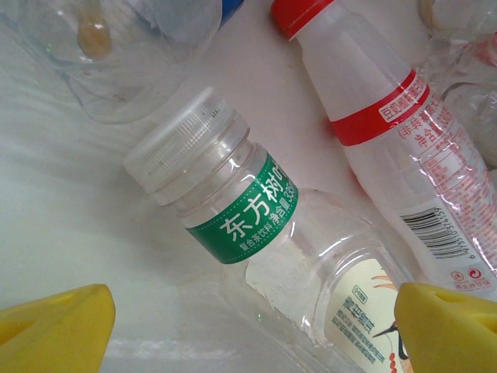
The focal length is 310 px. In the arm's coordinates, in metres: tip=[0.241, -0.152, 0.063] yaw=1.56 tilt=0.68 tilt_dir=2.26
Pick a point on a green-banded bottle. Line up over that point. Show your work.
Green-banded bottle: pixel (256, 225)
Going straight down, the gripper lands at: (196, 263)
Error right in the image ≈ 0.002 m
Error up in the image ≈ 0.022 m
Image right, in the arm's axes = (cos(yaw), sin(yaw)) = (cos(1.56), sin(1.56)) = (0.011, 1.000)
Image up, in the arm's axes = (-sin(yaw), cos(yaw)) = (-1.000, 0.011)
Move = error right · image right + error up · image up = 0.002 · (0.011, 1.000) + 0.022 · (-1.000, 0.011) = (-0.022, 0.002) m
New position = tip + move = (0.241, -0.152) + (-0.022, 0.002) = (0.219, -0.150) m
Length of the move = √((-0.022)² + 0.002²) = 0.022 m
Lined up already (within 0.02 m)? 0.022 ≥ 0.02, so no
